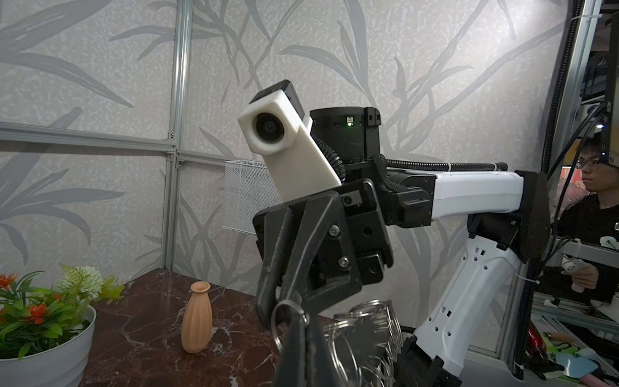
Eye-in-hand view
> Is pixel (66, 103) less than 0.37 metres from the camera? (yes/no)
No.
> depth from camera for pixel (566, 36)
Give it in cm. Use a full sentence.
Relative to the camera, pixel (566, 36) sits at a depth of 58.0 centimetres.
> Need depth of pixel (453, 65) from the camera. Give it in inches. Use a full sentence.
Looking through the camera, pixel (453, 65) is about 25.4 inches away.
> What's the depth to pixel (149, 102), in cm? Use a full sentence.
Pixel (149, 102) lies at roughly 74.7 centimetres from the camera.
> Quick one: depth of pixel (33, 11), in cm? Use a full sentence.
The depth of pixel (33, 11) is 47.5 centimetres.
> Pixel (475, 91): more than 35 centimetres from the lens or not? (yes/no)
Yes.
